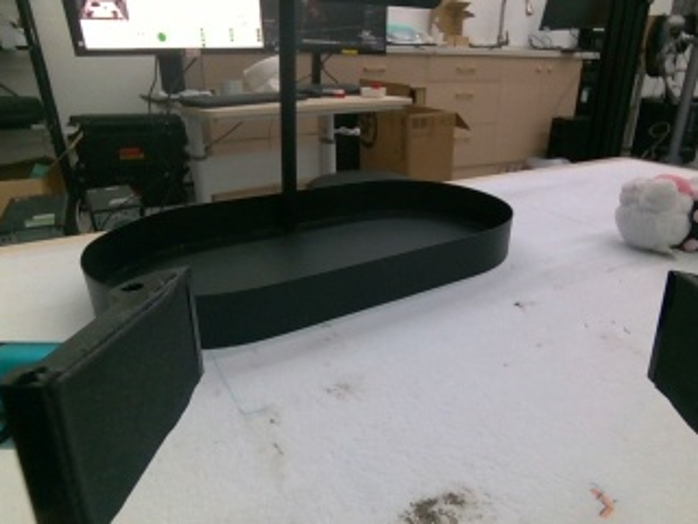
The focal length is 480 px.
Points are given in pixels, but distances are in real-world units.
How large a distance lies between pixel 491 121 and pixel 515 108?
212 mm

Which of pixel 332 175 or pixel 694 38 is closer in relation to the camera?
pixel 332 175

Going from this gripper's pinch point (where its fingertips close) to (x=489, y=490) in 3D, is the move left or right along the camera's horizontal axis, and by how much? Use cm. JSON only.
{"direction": "right", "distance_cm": 3.2}

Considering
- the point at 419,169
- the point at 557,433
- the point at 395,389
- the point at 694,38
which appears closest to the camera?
the point at 557,433

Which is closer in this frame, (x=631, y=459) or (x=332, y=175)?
(x=631, y=459)

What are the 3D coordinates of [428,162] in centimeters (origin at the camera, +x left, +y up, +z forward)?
(-41.9, 51.8, 245.4)

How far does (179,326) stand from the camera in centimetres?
8.9

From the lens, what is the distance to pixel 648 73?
3207 mm

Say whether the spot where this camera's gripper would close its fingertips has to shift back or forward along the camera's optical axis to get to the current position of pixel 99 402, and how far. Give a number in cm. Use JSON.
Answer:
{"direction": "back", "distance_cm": 5.0}

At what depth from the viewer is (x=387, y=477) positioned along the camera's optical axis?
165mm

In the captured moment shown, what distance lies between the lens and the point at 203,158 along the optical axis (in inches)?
68.65

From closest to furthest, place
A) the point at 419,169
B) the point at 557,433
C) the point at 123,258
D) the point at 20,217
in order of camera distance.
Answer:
the point at 557,433
the point at 123,258
the point at 20,217
the point at 419,169

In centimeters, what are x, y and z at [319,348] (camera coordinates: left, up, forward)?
(1.4, -4.4, 24.1)

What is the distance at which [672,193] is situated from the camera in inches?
12.91

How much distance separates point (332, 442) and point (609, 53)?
1591mm

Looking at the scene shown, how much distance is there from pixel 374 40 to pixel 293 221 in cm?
175.3

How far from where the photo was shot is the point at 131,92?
2749mm

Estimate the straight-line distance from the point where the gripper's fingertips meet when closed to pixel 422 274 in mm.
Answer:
177

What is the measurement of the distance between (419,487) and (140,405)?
0.385 ft

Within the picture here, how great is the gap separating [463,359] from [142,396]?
0.179 metres

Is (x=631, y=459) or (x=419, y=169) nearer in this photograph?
(x=631, y=459)

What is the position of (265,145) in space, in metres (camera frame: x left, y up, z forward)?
(0.388, 0.545, 2.240)

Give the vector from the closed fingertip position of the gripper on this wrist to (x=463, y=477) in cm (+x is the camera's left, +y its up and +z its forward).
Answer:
(-2.4, -6.8, 5.1)

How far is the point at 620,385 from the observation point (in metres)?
0.206

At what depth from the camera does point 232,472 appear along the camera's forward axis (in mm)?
170

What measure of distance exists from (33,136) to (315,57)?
5.348 ft

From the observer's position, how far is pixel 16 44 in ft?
7.986
